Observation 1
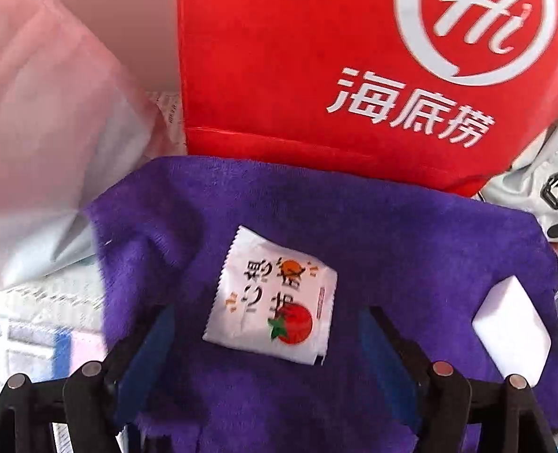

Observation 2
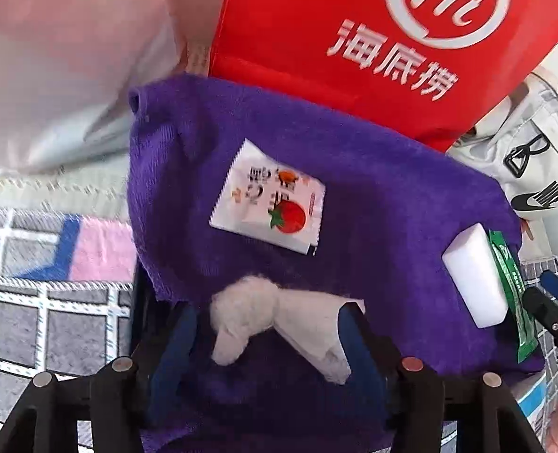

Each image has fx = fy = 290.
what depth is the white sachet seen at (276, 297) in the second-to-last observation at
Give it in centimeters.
about 14.7cm
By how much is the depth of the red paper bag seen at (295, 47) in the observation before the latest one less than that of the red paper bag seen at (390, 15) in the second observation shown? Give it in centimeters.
2.8cm
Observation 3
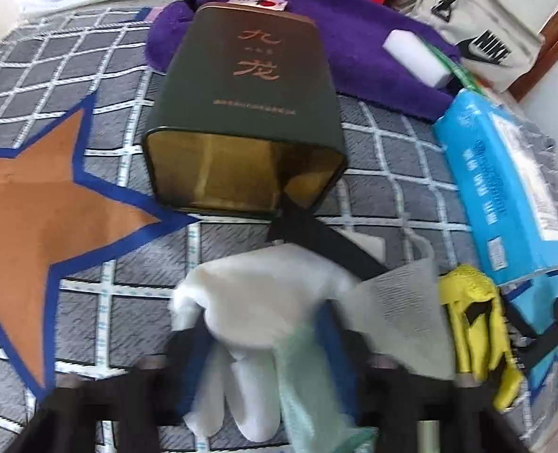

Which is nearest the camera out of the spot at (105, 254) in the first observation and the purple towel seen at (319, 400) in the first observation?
the spot at (105, 254) in the first observation
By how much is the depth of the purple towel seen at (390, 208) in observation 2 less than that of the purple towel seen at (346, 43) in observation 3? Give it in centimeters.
4.3cm
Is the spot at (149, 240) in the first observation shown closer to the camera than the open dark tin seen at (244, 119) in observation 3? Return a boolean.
false
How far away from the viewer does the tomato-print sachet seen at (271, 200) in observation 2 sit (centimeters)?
about 17.1cm
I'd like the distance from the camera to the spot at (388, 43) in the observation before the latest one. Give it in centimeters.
about 14.2cm
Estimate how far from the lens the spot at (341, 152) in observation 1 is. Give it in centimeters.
about 15.1cm
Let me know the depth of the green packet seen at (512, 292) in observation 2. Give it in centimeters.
about 18.8cm
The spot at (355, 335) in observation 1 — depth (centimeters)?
about 15.3cm
